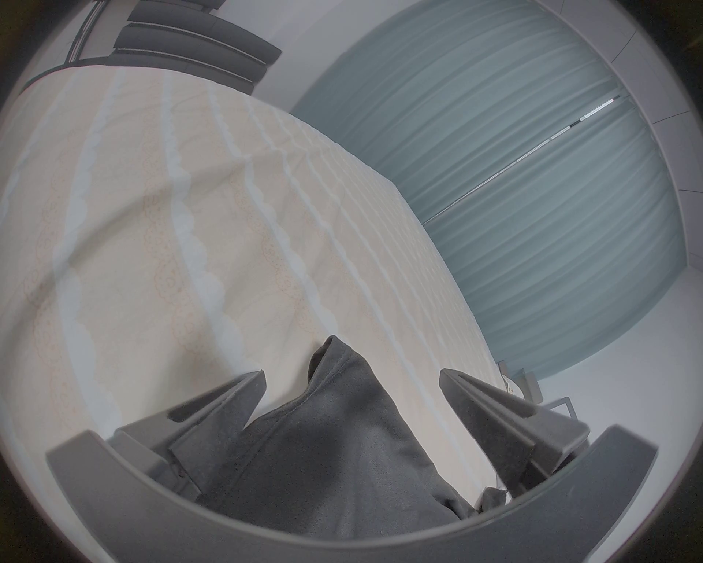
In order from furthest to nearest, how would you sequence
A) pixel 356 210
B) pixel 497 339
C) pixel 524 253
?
pixel 497 339
pixel 524 253
pixel 356 210

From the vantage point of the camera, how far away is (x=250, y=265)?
122 mm

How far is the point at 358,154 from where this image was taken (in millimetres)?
1312

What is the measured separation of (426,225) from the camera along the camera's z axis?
49.23 inches

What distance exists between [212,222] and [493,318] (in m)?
1.630

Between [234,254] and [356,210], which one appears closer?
[234,254]

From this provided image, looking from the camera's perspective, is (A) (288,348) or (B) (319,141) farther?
(B) (319,141)

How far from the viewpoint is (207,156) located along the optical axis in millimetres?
127

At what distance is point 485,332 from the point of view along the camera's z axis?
1.256m

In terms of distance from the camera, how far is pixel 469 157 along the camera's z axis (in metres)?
0.979

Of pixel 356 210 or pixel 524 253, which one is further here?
pixel 524 253

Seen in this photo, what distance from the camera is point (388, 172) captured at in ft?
4.123

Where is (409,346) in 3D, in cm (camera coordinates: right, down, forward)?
(7.7, 8.5, 23.2)

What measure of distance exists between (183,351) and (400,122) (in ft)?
5.331

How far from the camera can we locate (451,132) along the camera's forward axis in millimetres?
978

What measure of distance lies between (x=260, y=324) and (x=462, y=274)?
4.633ft

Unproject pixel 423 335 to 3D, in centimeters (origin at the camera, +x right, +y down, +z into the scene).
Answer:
(11.6, 8.6, 28.2)

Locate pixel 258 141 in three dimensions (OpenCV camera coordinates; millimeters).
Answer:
(-122, -186, 203)

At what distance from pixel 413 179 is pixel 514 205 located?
0.712m

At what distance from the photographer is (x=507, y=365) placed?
1234 mm

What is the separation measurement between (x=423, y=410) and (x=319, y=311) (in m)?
0.170

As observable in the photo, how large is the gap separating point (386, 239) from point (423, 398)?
0.936ft

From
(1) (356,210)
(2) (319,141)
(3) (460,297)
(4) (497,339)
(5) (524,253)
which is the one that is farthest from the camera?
(4) (497,339)
